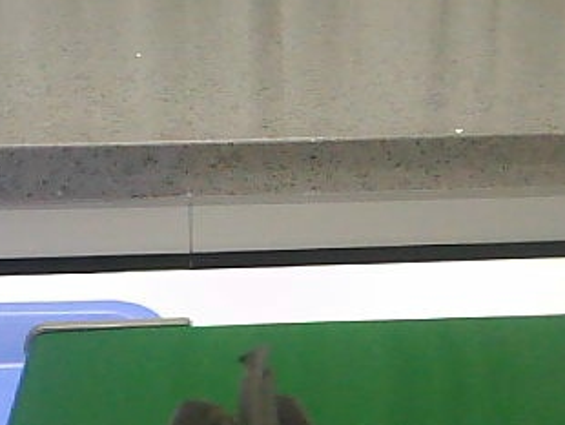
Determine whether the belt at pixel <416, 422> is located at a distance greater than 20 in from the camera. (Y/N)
N.
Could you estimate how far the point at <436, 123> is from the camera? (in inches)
About 24.1 in.
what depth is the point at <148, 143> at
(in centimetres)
Its depth is about 56.8 cm.
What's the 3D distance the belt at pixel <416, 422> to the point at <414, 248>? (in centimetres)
I'd say 26.1 cm.
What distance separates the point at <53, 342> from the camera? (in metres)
I'd say 0.417 m.
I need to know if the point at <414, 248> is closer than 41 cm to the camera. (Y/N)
N.
